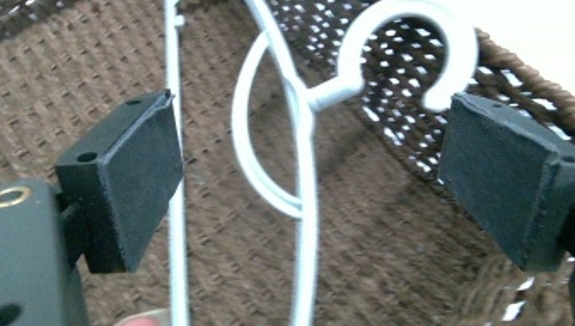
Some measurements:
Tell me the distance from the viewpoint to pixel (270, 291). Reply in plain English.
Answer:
The z-distance from the camera to pixel (270, 291) is 226 mm.
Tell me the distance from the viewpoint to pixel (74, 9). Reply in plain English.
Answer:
The z-distance from the camera to pixel (74, 9) is 292 mm.
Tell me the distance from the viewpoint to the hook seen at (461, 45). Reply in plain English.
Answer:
The z-distance from the camera to the hook seen at (461, 45) is 167 mm.
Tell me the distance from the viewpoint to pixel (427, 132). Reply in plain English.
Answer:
The z-distance from the camera to pixel (427, 132) is 238 mm.
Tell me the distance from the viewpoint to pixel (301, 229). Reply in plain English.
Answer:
The z-distance from the camera to pixel (301, 229) is 240 mm.
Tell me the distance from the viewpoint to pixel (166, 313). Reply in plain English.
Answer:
The z-distance from the camera to pixel (166, 313) is 214 mm.
